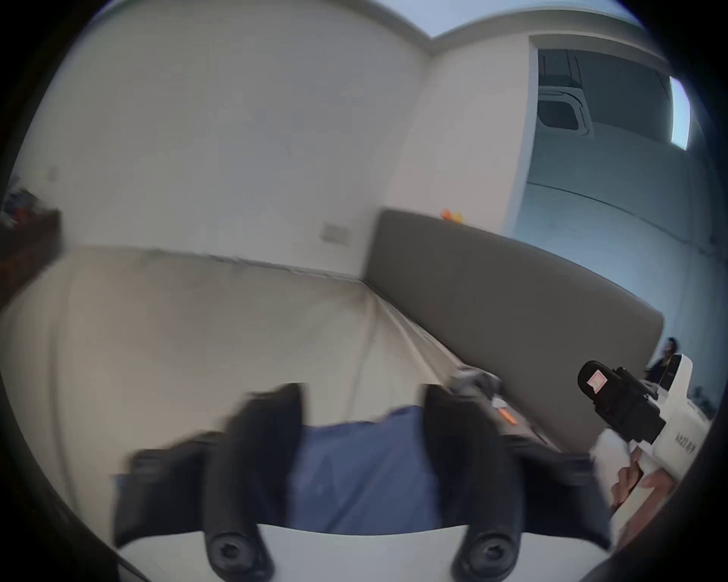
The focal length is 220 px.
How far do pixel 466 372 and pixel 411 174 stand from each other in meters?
1.118

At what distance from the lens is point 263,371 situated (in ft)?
1.562

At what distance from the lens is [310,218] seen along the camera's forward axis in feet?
3.880

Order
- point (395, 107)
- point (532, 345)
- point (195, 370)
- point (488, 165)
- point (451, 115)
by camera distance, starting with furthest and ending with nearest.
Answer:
point (395, 107)
point (451, 115)
point (488, 165)
point (532, 345)
point (195, 370)

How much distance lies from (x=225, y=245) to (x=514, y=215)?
1.420 metres

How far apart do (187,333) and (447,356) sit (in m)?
0.906

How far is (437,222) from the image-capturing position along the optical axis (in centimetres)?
90.7

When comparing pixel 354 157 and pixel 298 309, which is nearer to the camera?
pixel 298 309

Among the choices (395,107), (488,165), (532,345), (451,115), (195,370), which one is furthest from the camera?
(395,107)

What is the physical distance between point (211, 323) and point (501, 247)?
0.990m

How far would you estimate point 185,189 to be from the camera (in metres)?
0.781

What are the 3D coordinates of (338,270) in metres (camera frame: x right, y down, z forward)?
(-0.171, -0.143, 1.407)

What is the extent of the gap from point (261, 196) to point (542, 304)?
1.315 meters

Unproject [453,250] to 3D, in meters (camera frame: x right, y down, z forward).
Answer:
(0.362, -0.169, 0.821)

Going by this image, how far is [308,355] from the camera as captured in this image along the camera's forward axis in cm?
59.1

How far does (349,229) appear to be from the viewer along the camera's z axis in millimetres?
1324

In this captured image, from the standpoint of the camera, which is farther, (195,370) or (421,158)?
(421,158)

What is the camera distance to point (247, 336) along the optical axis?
577mm

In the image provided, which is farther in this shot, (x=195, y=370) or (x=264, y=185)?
(x=264, y=185)

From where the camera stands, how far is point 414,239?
1032 mm

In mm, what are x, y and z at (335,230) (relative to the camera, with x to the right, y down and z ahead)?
(-178, -381, 1285)

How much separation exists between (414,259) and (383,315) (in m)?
0.310

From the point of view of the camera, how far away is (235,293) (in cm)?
78.6
